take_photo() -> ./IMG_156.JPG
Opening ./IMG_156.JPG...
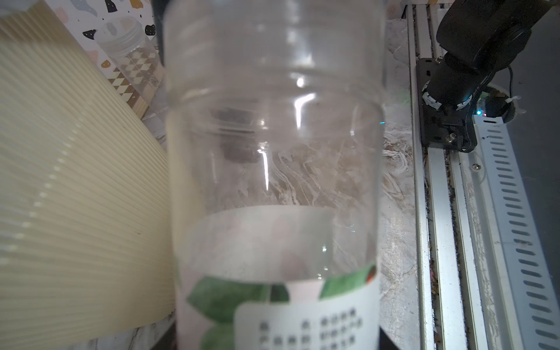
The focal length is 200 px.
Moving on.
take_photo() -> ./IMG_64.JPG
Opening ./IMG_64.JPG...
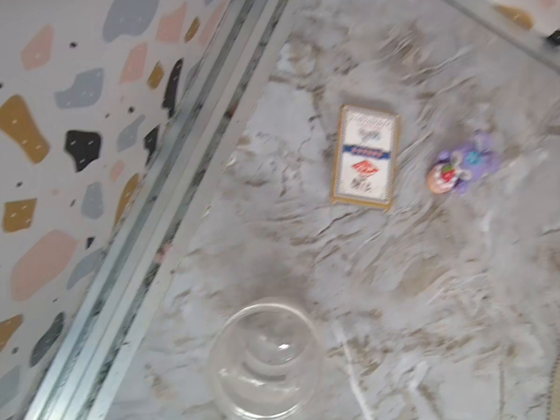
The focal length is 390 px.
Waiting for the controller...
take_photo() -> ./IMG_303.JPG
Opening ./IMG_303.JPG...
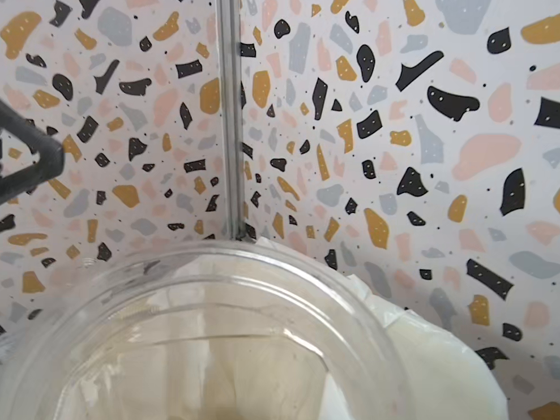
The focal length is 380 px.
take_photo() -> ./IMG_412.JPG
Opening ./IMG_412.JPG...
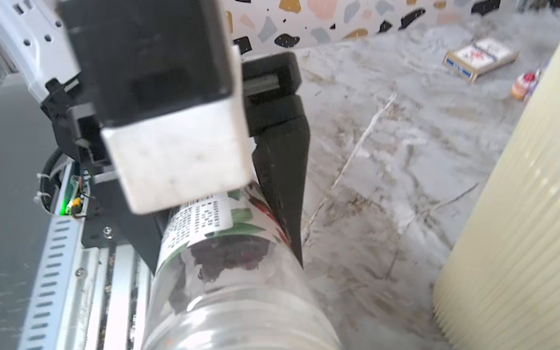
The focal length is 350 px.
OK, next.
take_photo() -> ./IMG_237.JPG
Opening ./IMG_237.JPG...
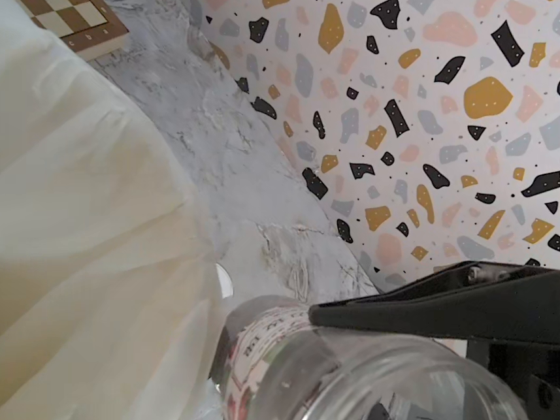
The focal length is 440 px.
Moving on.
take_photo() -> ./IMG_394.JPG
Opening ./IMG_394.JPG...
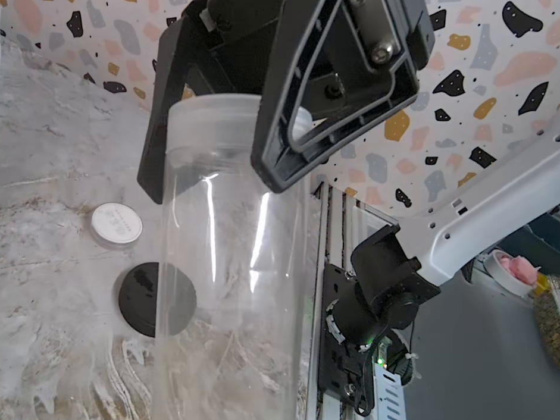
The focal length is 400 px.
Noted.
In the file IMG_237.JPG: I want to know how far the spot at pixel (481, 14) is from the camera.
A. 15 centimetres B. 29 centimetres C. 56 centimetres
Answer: C
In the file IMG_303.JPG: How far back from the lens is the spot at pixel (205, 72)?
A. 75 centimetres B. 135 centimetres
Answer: A
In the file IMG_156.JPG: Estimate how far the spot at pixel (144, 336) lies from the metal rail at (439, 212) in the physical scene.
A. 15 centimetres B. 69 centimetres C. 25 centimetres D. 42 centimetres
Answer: D
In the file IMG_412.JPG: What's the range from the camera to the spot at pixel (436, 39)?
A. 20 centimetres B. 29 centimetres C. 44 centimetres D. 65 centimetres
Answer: D
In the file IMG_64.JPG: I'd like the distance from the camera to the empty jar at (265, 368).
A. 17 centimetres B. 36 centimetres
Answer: B
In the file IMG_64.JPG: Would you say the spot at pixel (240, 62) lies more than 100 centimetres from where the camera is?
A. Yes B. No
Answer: B
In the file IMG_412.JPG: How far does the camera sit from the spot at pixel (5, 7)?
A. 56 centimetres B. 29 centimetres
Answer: B
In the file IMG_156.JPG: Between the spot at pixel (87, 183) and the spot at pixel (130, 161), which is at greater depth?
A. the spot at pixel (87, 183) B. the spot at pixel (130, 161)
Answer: B
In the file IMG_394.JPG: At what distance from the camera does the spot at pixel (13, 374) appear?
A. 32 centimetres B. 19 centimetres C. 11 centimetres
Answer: A
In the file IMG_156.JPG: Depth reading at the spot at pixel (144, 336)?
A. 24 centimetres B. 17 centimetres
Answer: A
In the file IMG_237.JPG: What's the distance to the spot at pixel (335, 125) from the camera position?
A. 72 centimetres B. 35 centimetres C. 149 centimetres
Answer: A
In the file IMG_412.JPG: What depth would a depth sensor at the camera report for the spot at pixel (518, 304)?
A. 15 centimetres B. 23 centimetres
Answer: B
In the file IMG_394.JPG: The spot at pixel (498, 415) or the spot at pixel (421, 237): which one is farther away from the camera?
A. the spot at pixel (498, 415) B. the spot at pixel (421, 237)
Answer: A
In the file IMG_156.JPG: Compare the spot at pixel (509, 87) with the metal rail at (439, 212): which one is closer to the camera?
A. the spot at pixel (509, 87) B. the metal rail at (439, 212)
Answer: B
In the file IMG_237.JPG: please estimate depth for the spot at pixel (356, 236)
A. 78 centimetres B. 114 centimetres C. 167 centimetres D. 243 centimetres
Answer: A
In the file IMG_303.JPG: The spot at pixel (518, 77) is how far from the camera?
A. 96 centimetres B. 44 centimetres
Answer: B
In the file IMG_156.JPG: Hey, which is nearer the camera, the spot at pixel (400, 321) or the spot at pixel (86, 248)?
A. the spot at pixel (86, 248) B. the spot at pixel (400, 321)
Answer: A
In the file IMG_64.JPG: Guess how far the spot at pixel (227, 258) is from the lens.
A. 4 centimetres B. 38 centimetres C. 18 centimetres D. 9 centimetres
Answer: B
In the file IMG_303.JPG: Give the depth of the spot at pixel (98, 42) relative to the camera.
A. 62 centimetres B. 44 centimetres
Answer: A
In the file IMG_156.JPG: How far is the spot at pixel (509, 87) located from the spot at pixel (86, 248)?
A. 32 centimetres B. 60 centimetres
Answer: B
